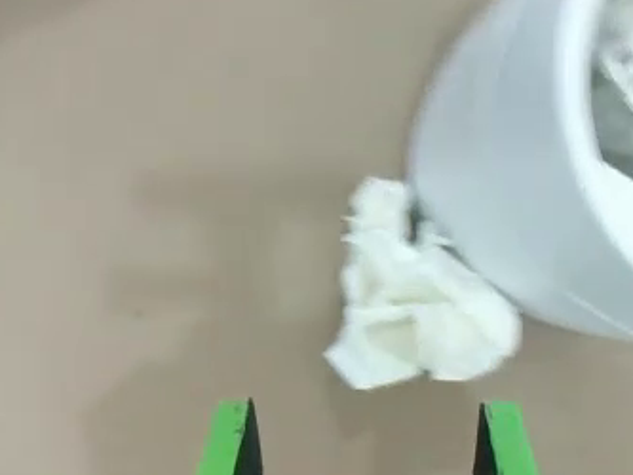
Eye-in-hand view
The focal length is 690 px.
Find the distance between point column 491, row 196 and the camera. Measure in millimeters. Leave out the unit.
181
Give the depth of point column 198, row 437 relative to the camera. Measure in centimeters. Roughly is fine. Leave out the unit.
24
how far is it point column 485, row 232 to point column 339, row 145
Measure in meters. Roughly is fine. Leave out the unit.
0.08
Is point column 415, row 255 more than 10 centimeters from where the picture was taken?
Yes
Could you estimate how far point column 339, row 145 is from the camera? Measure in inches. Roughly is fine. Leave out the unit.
10
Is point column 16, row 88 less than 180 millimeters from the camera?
No
